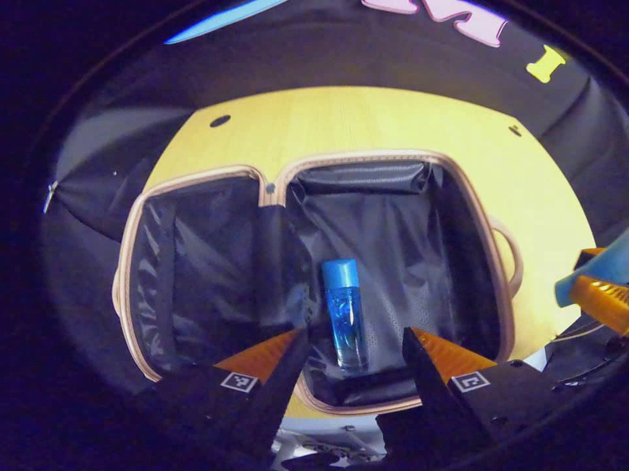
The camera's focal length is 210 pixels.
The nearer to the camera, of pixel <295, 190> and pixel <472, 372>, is pixel <472, 372>.
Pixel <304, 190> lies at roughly twenty-five centimetres from the camera.
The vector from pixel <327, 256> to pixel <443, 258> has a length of fourteen centimetres.
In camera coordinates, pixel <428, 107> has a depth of thirty-seven centimetres.
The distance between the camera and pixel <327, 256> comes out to twenty-five centimetres.
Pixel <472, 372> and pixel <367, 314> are sixteen centimetres apart.
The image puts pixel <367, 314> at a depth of twenty-one centimetres.
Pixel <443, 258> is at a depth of twenty-two centimetres.
